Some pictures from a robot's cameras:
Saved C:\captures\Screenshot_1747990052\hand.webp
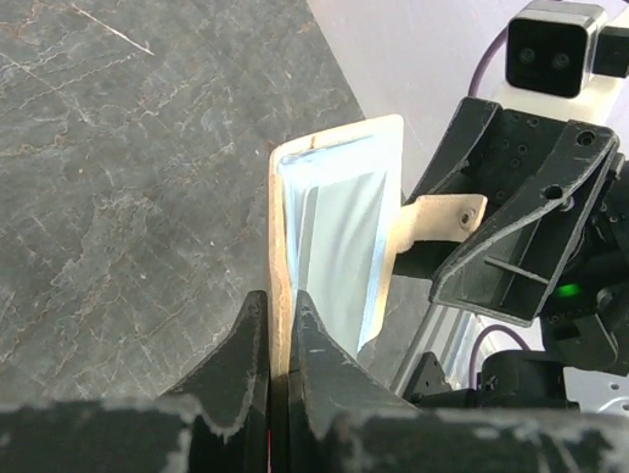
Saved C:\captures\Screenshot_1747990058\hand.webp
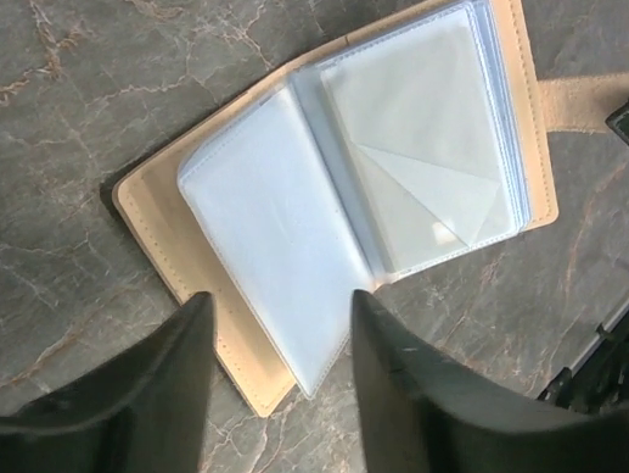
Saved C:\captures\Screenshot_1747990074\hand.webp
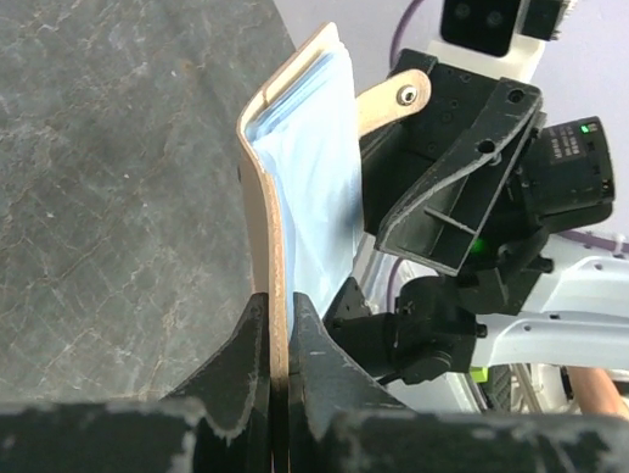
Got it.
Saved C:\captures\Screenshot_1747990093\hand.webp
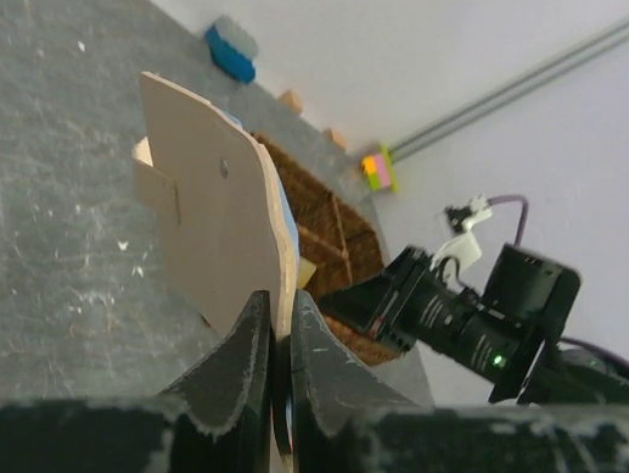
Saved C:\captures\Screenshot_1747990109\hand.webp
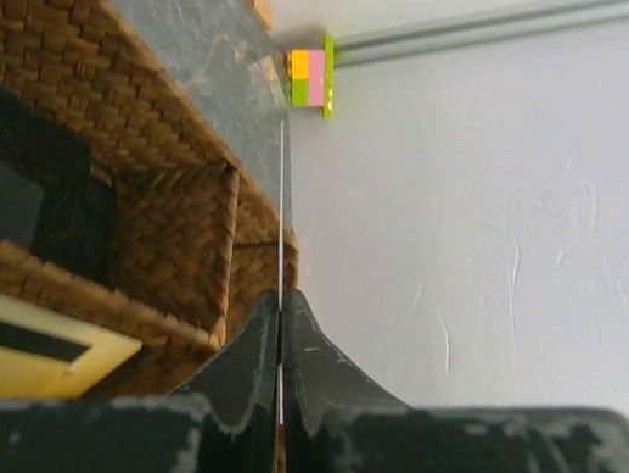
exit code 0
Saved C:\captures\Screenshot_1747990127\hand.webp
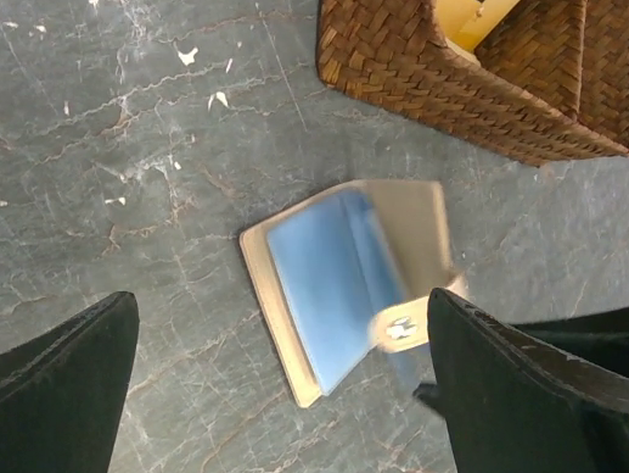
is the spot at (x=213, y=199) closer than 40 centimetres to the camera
Yes.

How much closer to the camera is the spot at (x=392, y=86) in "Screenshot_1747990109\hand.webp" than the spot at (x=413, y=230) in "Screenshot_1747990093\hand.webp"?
35.5 centimetres.

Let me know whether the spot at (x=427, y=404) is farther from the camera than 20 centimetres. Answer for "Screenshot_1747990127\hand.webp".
Yes.

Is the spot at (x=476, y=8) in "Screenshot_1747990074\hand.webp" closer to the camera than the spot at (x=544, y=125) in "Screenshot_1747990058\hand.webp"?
No.

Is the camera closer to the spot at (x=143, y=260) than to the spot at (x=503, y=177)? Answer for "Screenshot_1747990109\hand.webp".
Yes.

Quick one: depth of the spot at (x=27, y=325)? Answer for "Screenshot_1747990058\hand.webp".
13.9 centimetres.

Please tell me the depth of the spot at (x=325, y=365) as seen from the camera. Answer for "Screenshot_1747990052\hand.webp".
9.2 centimetres.

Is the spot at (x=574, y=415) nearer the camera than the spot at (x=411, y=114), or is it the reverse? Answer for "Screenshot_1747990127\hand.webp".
The spot at (x=574, y=415).

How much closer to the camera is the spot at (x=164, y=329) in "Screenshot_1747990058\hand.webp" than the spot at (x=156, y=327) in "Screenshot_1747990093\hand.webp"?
30.1 centimetres.

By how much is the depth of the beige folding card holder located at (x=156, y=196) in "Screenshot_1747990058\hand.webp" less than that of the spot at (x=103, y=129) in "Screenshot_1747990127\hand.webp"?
6.2 centimetres.

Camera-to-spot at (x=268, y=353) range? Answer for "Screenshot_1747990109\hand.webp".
9.8 centimetres.

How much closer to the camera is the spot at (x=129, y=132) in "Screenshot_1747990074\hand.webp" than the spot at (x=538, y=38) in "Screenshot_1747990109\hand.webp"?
22.8 centimetres.

